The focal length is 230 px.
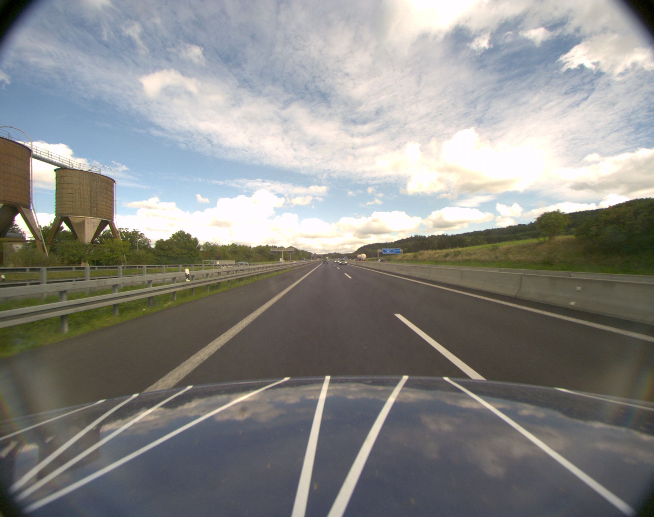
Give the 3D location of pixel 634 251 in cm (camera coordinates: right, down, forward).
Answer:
(2711, -81, 2032)

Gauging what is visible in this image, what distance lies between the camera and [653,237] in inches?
738

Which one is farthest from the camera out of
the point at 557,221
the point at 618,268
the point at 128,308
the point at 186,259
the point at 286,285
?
the point at 186,259

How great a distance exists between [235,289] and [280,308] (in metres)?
7.08

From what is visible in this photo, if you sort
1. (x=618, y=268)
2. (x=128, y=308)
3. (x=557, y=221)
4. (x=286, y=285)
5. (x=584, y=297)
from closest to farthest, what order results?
(x=584, y=297)
(x=128, y=308)
(x=286, y=285)
(x=618, y=268)
(x=557, y=221)

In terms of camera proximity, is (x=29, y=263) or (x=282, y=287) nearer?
(x=282, y=287)

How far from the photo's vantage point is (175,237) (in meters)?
74.4

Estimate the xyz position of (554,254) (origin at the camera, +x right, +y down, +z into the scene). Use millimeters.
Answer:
(27187, -817, 27640)

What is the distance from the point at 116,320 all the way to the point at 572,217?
44.8 metres

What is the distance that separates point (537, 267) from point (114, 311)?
3745cm

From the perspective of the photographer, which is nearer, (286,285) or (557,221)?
(286,285)

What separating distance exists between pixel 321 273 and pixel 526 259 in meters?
27.3

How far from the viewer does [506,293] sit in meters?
8.27

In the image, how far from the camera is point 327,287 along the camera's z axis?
13.5 metres

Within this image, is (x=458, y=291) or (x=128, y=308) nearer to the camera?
(x=128, y=308)

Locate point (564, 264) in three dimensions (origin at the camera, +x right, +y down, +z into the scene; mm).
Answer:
(25586, 384, 24934)

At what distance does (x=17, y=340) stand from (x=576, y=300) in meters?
13.4

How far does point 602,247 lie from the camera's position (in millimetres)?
21742

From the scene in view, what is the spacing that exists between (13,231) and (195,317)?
4628 centimetres

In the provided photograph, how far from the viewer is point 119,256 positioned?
2780 centimetres

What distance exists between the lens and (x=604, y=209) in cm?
2382

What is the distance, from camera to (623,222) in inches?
818

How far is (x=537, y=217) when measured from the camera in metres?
32.6
